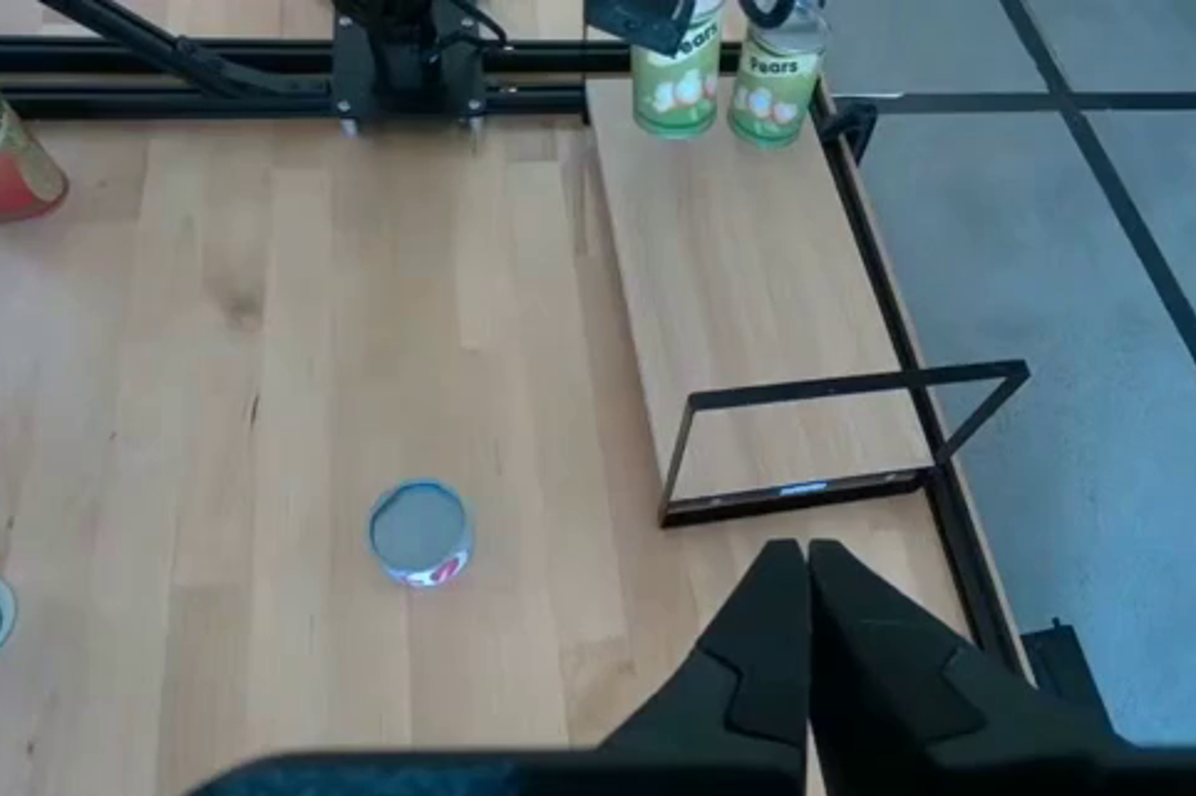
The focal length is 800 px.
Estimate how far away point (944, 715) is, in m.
0.061
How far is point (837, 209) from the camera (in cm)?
68.0
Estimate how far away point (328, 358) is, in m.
0.596
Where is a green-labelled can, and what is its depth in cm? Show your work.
Location: (676, 78)
Edges: (633, 69), (718, 69)
Size in the image = 718 - 633 = 85 px
Actual size ~ 6.4 cm
Distance from the camera = focal length * actual size / size in the image = 800 * 6.4 / 85 = 60.2 cm
